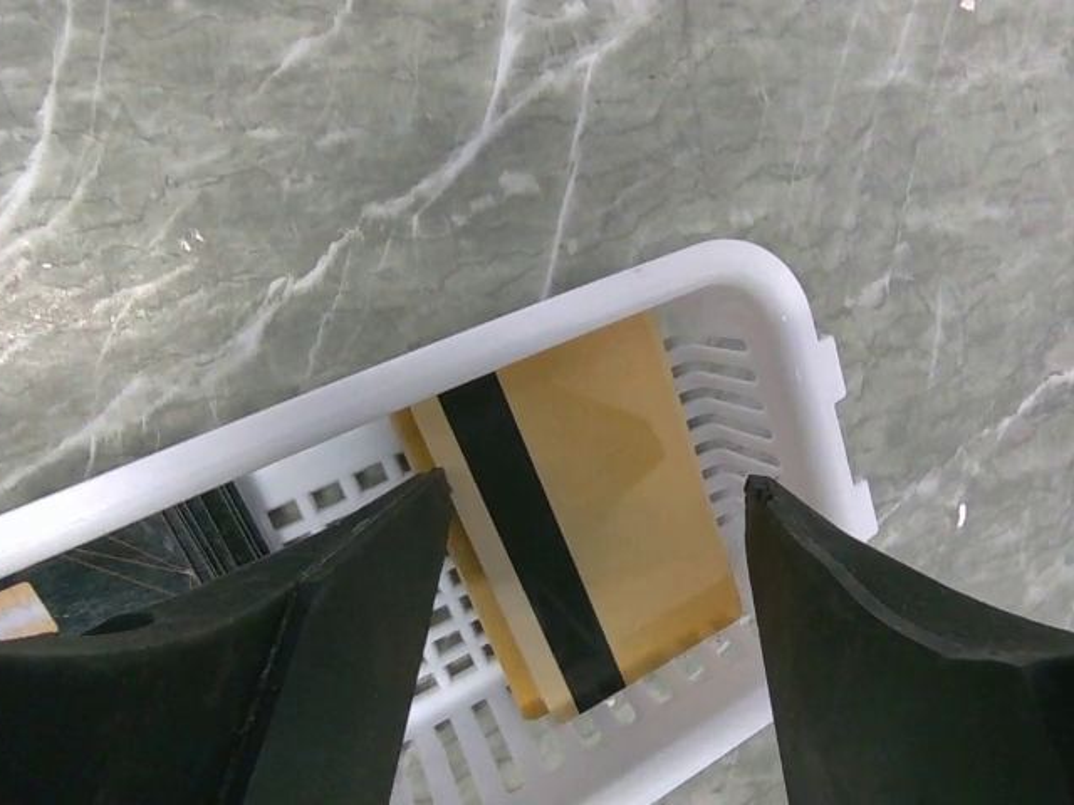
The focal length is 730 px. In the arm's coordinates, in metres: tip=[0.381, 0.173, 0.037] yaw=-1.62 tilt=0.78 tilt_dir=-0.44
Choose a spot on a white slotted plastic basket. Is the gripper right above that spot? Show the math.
White slotted plastic basket: pixel (400, 394)
Where the gripper would land: (566, 469)
Error right in the picture ≈ -0.036 m
Error up in the picture ≈ 0.022 m
Picture right, in the arm's axes = (cos(yaw), sin(yaw)) = (cos(-1.62), sin(-1.62)) = (-0.049, -0.999)
Picture up, in the arm's axes = (-sin(yaw), cos(yaw)) = (0.999, -0.049)
Move = error right × picture right + error up × picture up = -0.036 × (-0.049, -0.999) + 0.022 × (0.999, -0.049) = (0.024, 0.035) m
Goal = tip + move = (0.381, 0.173) + (0.024, 0.035) = (0.405, 0.208) m
Length of the move = √(0.024² + 0.035²) = 0.042 m
Lined up (within 0.02 m)? 0.042 ≥ 0.02, so no
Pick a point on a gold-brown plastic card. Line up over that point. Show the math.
Gold-brown plastic card: pixel (633, 445)
Where the gripper would land: (566, 469)
Error right in the picture ≈ 0.017 m
Error up in the picture ≈ 0.005 m
Picture right, in the arm's axes = (cos(yaw), sin(yaw)) = (cos(-1.62), sin(-1.62)) = (-0.049, -0.999)
Picture up, in the arm's axes = (-sin(yaw), cos(yaw)) = (0.999, -0.049)
Move = error right × picture right + error up × picture up = 0.017 × (-0.049, -0.999) + 0.005 × (0.999, -0.049) = (0.004, -0.017) m
Goal = tip + move = (0.381, 0.173) + (0.004, -0.017) = (0.385, 0.156) m
Length of the move = √(0.004² + (-0.017)²) = 0.017 m
Lined up before the move (within 0.02 m)? 0.017 < 0.02, so yes
